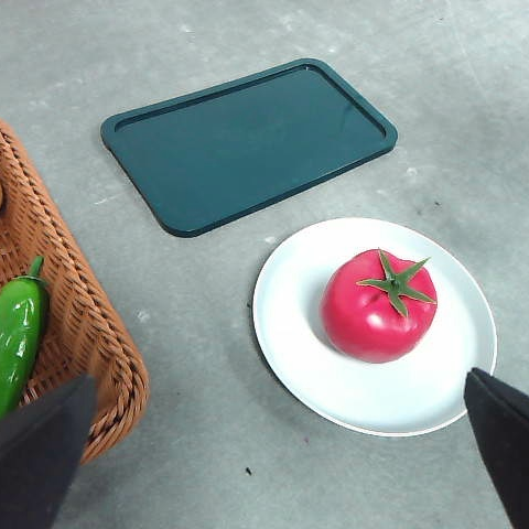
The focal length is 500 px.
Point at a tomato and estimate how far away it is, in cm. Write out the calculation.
Position in the image: (380, 305)
Opposite edges: (363, 360), (394, 254)
Apparent size = sqrt((394 - 363)^2 + (360 - 254)^2) = 110 px
Physical size ≈ 7.8 cm
Depth = focal length * physical size / apparent size = 500 * 7.8 / 110 = 35.5 cm
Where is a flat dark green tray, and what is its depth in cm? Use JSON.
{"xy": [246, 144], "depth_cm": 49.2}
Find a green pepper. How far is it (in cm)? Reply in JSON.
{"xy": [8, 347], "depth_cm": 30.9}
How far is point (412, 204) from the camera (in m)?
0.477
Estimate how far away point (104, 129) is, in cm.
47.5
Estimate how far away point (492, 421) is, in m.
0.107
